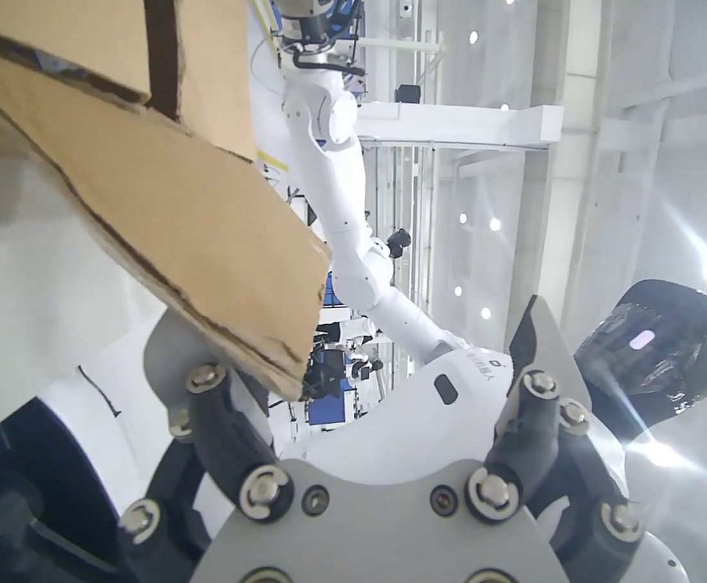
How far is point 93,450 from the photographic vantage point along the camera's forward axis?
620 millimetres

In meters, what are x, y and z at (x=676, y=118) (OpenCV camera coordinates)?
(4.146, -2.249, 3.214)

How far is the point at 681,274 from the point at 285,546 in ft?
18.46

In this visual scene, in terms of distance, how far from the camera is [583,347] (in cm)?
46.3

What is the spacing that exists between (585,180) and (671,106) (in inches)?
58.39

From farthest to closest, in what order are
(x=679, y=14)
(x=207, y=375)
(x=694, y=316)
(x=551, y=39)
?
(x=551, y=39) > (x=679, y=14) > (x=694, y=316) > (x=207, y=375)

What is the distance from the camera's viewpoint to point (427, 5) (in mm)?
5082

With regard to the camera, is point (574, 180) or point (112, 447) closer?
point (112, 447)

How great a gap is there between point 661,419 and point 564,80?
5.69m

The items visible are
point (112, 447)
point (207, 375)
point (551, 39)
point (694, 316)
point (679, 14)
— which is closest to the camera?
point (207, 375)

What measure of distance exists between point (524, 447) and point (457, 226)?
7.07 m

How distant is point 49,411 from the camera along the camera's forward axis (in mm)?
549

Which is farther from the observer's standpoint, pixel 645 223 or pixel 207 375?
pixel 645 223

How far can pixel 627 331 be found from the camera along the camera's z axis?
16.38 inches

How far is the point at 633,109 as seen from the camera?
148.62 inches

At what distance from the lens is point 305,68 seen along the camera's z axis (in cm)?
38.3

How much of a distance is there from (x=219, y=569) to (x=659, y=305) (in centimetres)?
60.2

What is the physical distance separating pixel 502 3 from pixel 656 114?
10.242 feet

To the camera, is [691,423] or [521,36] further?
[521,36]

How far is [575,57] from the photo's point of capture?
3970 mm

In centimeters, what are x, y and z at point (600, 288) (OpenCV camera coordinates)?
(420.0, -4.7, 475.3)

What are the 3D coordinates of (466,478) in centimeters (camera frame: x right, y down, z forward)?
(2.3, 3.9, 6.1)

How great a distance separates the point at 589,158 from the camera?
4.46 meters
